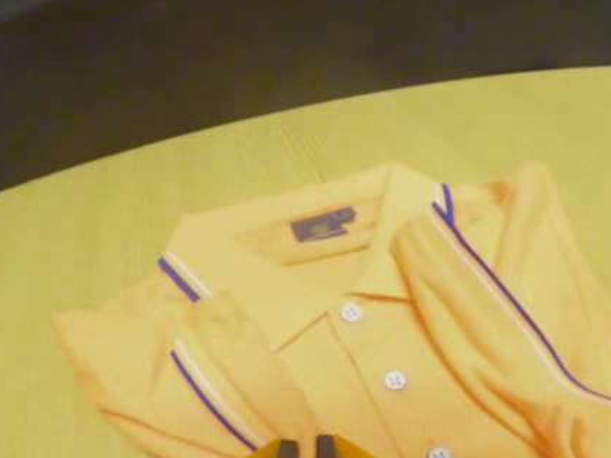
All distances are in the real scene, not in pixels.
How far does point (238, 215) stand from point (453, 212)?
145 millimetres

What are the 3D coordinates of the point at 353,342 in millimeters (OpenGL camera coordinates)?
(23, -62, -216)

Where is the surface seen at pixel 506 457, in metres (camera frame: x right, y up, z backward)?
(0.081, -0.103, -0.151)

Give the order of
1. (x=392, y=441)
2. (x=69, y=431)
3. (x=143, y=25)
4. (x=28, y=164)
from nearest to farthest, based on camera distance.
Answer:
(x=392, y=441) → (x=69, y=431) → (x=143, y=25) → (x=28, y=164)

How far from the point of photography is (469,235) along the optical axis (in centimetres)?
23.9

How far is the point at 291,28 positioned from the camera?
0.414 metres

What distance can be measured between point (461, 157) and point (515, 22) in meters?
0.262

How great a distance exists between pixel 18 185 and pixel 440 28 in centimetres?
49.9

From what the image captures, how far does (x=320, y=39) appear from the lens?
42.8 cm

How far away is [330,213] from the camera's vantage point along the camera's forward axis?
0.309m

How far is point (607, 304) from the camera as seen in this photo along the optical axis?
19.6 cm

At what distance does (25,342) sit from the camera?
0.810ft

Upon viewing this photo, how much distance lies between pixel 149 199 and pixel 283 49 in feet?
0.697

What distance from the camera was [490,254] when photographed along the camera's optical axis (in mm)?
228

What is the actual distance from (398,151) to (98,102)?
0.961ft

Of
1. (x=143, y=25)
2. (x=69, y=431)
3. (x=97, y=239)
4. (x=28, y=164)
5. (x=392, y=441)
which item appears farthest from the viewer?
(x=28, y=164)

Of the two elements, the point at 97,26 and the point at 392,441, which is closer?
the point at 392,441

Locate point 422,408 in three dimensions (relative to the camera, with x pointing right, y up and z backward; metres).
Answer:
(0.051, -0.087, -0.179)

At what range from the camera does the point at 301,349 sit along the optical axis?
21.8 centimetres

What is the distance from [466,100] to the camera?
0.444 m

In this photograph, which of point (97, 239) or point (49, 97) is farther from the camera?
point (49, 97)

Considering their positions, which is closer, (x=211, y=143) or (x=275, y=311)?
(x=275, y=311)

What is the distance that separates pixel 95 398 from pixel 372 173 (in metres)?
0.248
